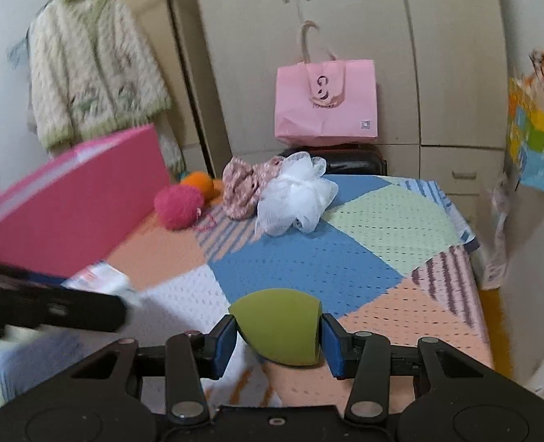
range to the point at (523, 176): 21.1 inches
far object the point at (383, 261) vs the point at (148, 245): The point at (148, 245)
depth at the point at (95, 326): 4.4 inches
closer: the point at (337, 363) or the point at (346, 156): The point at (337, 363)
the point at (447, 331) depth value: 6.1 inches
